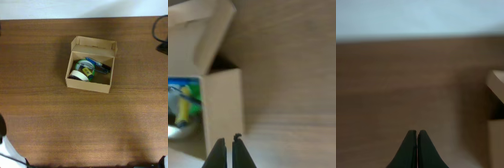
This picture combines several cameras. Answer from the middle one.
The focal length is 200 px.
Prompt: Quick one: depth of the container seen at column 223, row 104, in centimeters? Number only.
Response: 30.9

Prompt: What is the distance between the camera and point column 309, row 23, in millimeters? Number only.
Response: 280

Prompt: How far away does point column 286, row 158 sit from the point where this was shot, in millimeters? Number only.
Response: 343

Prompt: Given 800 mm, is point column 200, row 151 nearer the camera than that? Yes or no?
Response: Yes.

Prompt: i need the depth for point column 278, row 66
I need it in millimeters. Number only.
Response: 315

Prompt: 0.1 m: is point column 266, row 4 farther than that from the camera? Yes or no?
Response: Yes.

